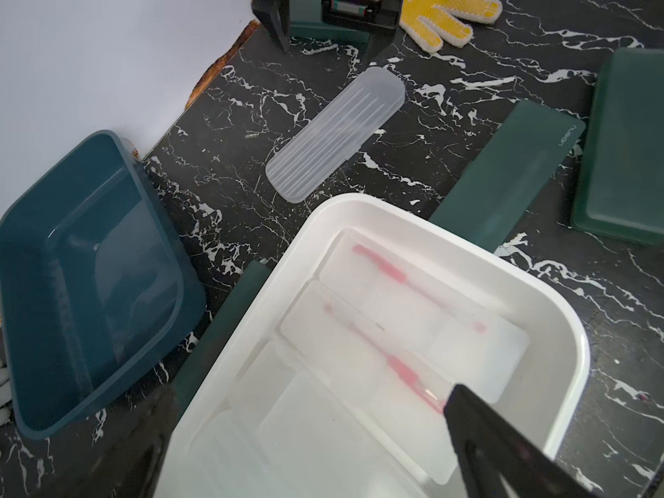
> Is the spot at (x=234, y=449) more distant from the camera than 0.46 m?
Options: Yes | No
No
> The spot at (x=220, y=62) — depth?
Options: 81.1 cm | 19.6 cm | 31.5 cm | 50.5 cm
50.5 cm
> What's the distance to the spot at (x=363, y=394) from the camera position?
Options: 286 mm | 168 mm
286 mm
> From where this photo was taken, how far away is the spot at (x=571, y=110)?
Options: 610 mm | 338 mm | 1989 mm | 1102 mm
338 mm
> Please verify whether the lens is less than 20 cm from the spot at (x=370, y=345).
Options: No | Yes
No
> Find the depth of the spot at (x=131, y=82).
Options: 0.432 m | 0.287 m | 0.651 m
0.432 m
